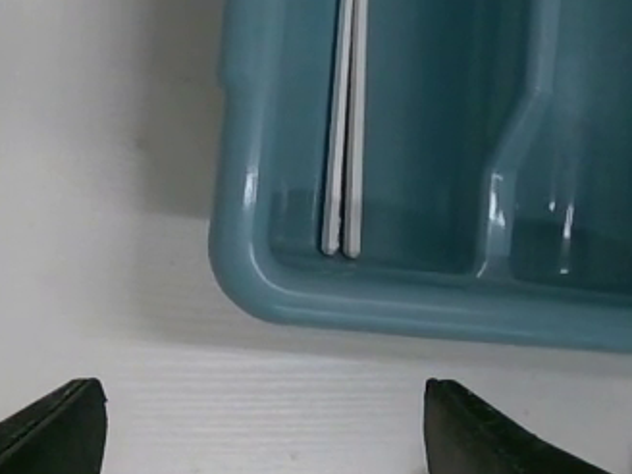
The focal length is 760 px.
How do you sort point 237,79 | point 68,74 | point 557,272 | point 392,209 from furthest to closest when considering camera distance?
point 557,272 → point 392,209 → point 68,74 → point 237,79

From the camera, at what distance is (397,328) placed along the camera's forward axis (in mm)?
284

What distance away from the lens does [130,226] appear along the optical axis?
34.3 centimetres

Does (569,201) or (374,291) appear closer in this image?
(374,291)

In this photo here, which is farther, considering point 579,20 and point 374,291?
point 579,20

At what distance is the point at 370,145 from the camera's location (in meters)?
0.378

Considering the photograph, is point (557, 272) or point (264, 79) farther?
point (557, 272)

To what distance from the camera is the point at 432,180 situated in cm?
37.4

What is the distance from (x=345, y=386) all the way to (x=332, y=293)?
0.375 ft

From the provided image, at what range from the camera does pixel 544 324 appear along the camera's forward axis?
0.302 meters

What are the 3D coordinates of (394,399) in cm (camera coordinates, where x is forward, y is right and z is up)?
(38.2, 4.0, -8.4)

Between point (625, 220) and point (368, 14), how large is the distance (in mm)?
174

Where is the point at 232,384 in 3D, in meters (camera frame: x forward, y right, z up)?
(0.354, -0.040, -0.070)

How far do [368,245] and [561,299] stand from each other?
9.7 centimetres

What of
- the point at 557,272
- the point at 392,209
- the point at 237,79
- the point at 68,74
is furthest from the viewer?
the point at 557,272

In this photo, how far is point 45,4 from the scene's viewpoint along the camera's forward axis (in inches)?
13.27

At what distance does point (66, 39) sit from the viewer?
339 millimetres

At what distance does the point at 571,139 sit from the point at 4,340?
0.987ft

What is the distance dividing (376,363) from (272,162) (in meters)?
0.146

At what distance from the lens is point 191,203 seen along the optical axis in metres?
0.353

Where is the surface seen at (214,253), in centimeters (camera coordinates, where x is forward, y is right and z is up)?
(26.7, -3.6, -0.6)

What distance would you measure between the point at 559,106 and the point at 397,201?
0.350ft

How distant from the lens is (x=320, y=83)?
0.371 metres
